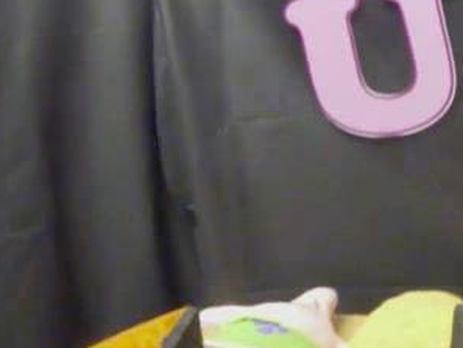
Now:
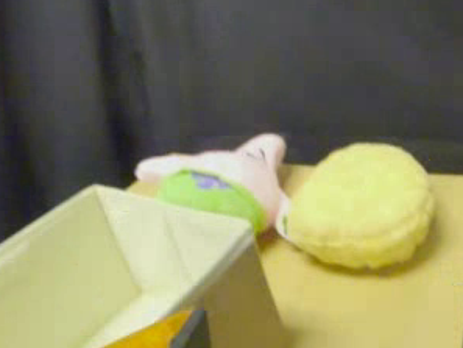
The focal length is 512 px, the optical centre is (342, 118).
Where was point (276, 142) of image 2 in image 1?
[329, 294]
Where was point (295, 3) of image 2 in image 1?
[341, 166]
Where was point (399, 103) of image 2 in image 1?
[447, 256]
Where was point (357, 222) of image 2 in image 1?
out of view
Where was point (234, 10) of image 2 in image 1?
[284, 167]
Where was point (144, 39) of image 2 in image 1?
[198, 194]
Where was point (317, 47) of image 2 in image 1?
[365, 200]
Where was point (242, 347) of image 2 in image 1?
out of view
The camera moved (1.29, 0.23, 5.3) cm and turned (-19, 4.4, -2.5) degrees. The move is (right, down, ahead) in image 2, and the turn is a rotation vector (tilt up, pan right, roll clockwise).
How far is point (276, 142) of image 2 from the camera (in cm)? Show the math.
Match in image 1: (329, 294)
Lens distortion: too large to triangulate
Depth by eye: about 75.1 cm
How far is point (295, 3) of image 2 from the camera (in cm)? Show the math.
Match in image 1: (341, 166)
Lens distortion: too large to triangulate
Depth by eye: about 85.3 cm
